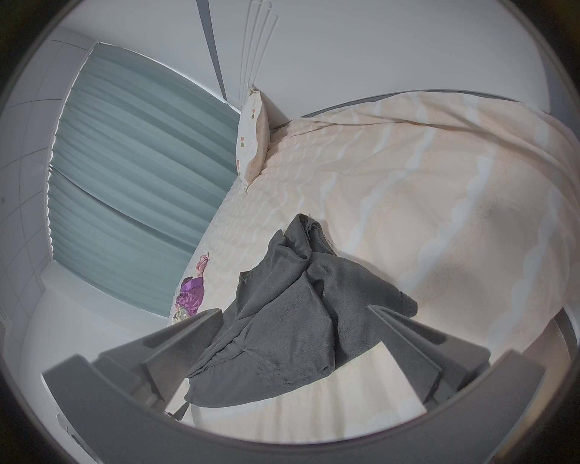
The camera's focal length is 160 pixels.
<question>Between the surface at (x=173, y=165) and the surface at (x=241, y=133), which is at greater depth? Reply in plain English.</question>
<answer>The surface at (x=173, y=165) is the more distant one.</answer>
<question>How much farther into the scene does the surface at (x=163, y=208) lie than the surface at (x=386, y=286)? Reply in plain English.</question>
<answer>1318 mm farther.</answer>
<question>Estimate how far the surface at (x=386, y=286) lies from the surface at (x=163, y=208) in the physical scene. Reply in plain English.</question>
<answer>Just about 1977 mm.</answer>
